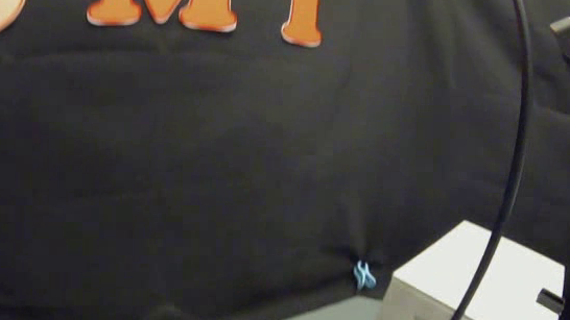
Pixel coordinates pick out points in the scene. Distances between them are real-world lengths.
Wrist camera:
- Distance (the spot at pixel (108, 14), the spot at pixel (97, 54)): 9.0 cm
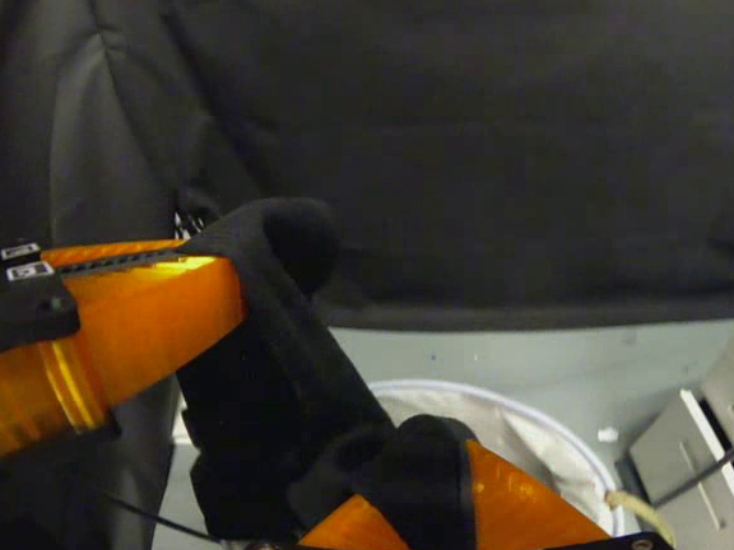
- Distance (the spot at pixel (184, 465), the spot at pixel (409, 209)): 94.8 cm
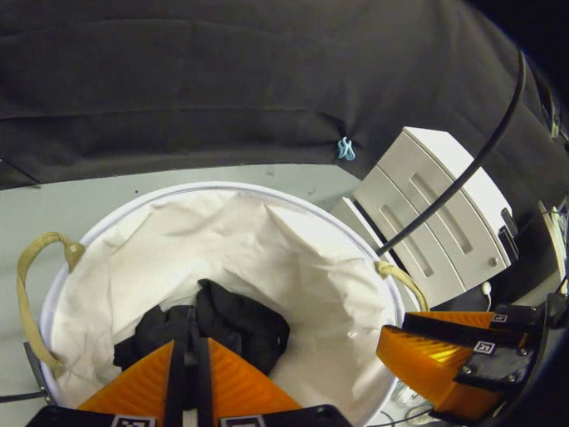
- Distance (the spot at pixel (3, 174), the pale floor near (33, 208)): 18.5 cm
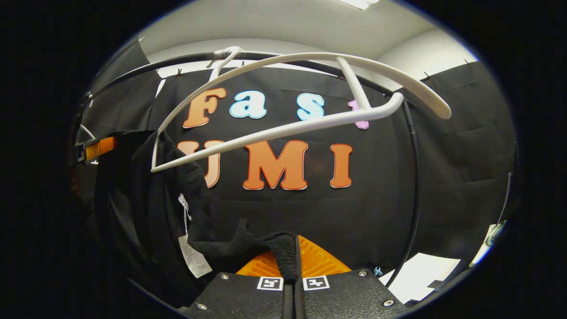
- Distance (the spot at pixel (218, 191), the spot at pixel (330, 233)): 78.2 cm
